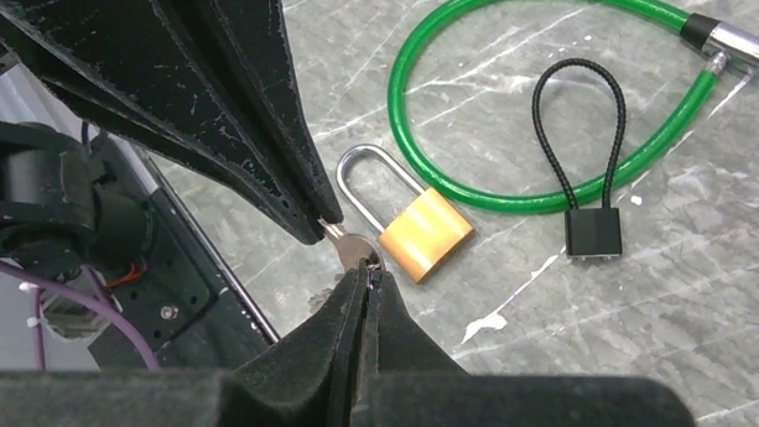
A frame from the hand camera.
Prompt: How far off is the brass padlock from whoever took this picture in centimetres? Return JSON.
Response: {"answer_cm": 37.8}

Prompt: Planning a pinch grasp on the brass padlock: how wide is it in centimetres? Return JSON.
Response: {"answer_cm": 4.7}

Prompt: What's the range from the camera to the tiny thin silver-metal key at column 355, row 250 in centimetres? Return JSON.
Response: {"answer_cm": 15.4}

